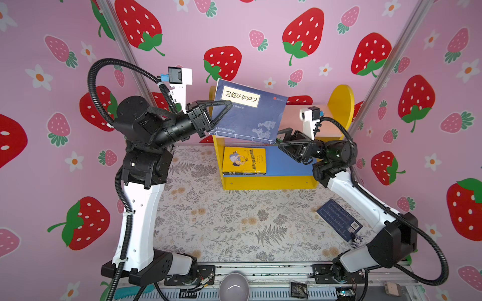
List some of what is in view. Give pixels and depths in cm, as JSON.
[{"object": "yellow cartoon cover book", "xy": [237, 161], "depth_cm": 90.8}]
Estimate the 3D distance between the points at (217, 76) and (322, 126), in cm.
63.5
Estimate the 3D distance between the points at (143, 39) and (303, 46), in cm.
70.9
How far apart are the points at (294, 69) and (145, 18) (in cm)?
67.8
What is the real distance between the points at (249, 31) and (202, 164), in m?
0.732
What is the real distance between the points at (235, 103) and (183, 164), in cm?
80.4
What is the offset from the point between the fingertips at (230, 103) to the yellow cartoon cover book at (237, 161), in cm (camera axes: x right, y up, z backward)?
-1.1, -13.7, -46.8
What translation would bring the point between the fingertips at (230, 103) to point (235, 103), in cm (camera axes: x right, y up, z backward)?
1.3, 0.2, 0.0
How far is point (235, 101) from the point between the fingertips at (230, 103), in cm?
1.5
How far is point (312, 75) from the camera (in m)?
0.933
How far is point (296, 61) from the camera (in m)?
0.878
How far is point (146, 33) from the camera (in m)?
0.785
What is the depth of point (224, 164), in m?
0.895
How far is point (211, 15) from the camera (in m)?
0.748
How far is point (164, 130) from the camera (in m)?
0.396
